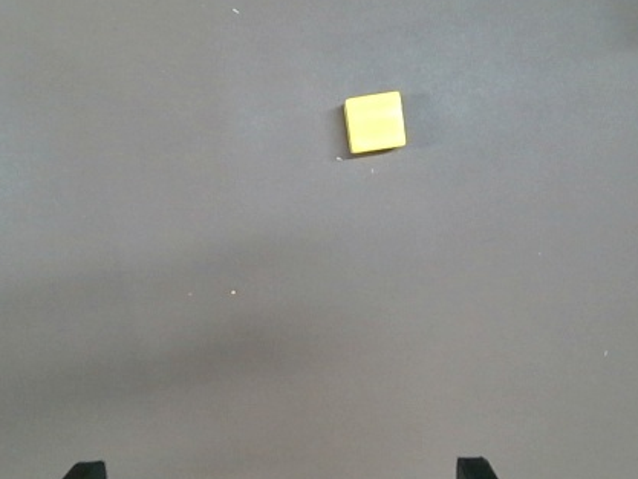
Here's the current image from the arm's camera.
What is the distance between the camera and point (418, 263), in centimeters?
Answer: 60.4 cm
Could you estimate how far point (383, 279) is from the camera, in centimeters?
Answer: 60.7 cm
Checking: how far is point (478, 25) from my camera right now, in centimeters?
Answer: 57.3 cm
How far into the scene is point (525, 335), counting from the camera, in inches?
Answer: 24.1 in
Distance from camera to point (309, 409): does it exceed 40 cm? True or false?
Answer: true
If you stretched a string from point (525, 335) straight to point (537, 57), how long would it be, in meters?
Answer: 0.279 m
